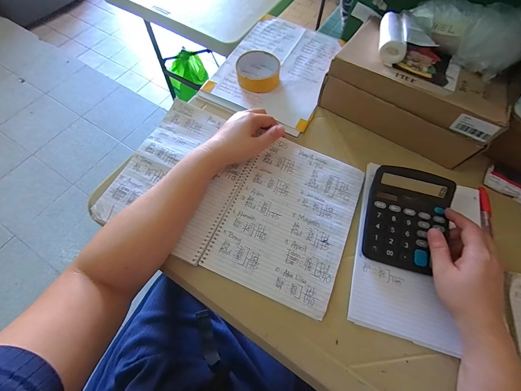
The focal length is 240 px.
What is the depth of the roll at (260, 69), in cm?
48.5
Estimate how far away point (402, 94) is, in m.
0.372
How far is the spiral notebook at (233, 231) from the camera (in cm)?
39.0
